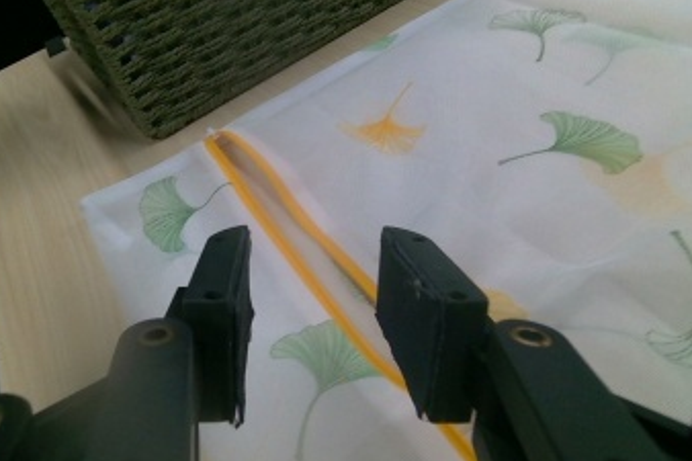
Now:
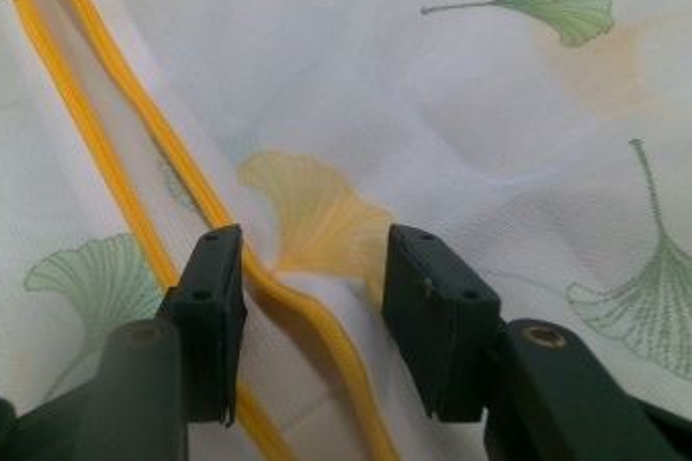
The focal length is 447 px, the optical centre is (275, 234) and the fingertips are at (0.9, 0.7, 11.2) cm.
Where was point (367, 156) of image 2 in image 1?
[478, 259]
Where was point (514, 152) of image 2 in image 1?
[584, 247]
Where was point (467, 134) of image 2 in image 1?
[547, 238]
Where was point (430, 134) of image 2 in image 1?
[521, 240]
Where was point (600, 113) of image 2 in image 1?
[645, 215]
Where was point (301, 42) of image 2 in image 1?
[421, 191]
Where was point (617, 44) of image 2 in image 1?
[648, 167]
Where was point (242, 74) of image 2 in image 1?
[385, 216]
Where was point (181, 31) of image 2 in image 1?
[340, 194]
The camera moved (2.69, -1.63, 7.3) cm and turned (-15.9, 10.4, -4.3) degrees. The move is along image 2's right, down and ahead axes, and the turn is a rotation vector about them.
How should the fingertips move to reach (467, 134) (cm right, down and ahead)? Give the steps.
Same point in image 1: (547, 238)
Lens distortion: small, but there's too little parallax to triangulate reliably
Depth ≈ 12.7 cm
Right of the camera = (x - centre x) · depth / focal length = (467 - 275) · 12.7 / 447 = 5.5 cm
Down from the camera = (y - centre y) · depth / focal length = (134 - 234) · 12.7 / 447 = -2.8 cm
Offset = (right, down, depth) - fingertips = (5.5, -2.8, 12.7) - (0.9, 0.7, 11.2) = (4.6, -3.5, 1.5) cm
Between the fingers? no
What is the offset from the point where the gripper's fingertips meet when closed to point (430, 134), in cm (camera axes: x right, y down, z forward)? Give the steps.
Same point in image 1: (521, 240)
Lens distortion: small
With the camera's turn undone = (521, 240) rotated by (15.9, -10.4, 4.3) degrees = (432, 132)
Shift in x = 432 - 430 = 2 px, too small to triangulate
Depth ≈ 12.7 cm
Right of the camera = (x - centre x) · depth / focal length = (430 - 275) · 12.7 / 447 = 4.4 cm
Down from the camera = (y - centre y) · depth / focal length = (134 - 234) · 12.7 / 447 = -2.8 cm
Offset = (right, down, depth) - fingertips = (4.4, -2.8, 12.7) - (0.9, 0.7, 11.2) = (3.5, -3.5, 1.5) cm
Between the fingers? no
